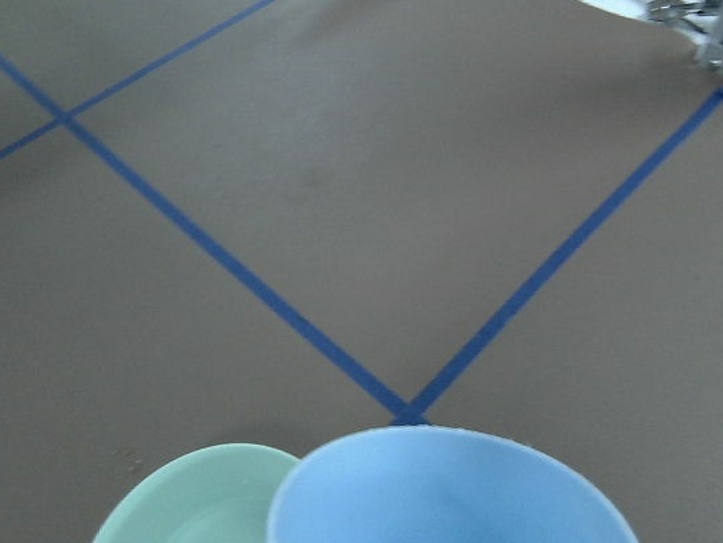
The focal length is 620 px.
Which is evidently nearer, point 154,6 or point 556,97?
point 556,97

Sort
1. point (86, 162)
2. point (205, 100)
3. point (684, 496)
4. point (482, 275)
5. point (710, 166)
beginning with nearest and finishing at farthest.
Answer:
point (684, 496) < point (482, 275) < point (710, 166) < point (86, 162) < point (205, 100)

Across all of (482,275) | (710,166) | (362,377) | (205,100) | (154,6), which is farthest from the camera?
(154,6)

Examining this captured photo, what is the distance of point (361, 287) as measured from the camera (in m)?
0.41

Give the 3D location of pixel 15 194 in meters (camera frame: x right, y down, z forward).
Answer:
(-0.277, -0.061, 0.506)

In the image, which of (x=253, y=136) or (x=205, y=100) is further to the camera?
(x=205, y=100)

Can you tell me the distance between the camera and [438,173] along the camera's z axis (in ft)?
1.58

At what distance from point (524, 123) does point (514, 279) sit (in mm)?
166

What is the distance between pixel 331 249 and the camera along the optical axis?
0.44 m

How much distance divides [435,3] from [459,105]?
0.565ft

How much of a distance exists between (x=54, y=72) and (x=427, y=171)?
0.40 metres

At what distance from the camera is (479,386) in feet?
1.18

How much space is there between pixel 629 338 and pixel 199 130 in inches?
15.00

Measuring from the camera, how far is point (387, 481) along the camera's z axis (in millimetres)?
181

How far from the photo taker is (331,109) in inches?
21.38

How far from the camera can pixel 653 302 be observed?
1.272ft

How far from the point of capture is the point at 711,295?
1.270ft

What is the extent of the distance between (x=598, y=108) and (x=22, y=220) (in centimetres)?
46.8

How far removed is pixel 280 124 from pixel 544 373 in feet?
1.02

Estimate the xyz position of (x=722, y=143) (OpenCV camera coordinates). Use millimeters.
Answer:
(279, -99, 475)

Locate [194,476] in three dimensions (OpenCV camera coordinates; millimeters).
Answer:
(-86, 106, 319)

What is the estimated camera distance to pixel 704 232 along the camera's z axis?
42.0 cm

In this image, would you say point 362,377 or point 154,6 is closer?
point 362,377
